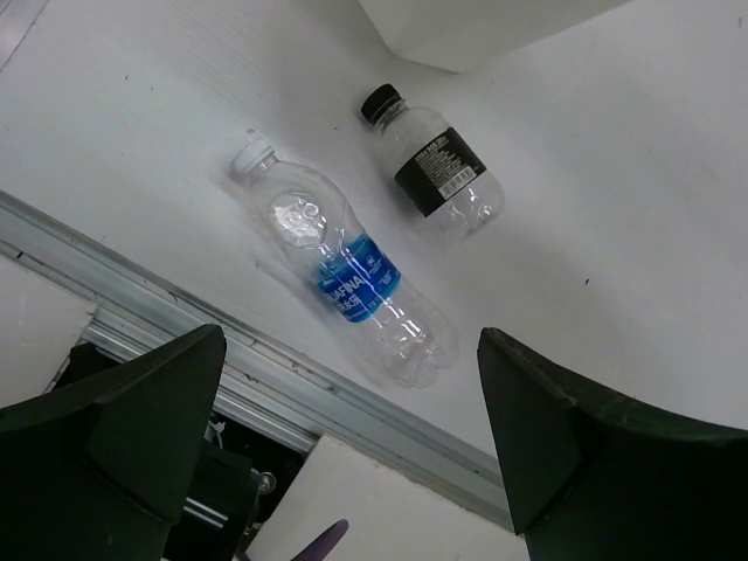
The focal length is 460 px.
Q: What's the forward offset of the blue-labelled bottle seen at (x=401, y=332) from the fingertips along the tool axis?
A) 11.6 cm
B) 23.8 cm
A: A)
Q: Does the end effector need a leftward or rightward shift to align with the blue-labelled bottle seen at (x=401, y=332)?
A) right
B) left
A: A)
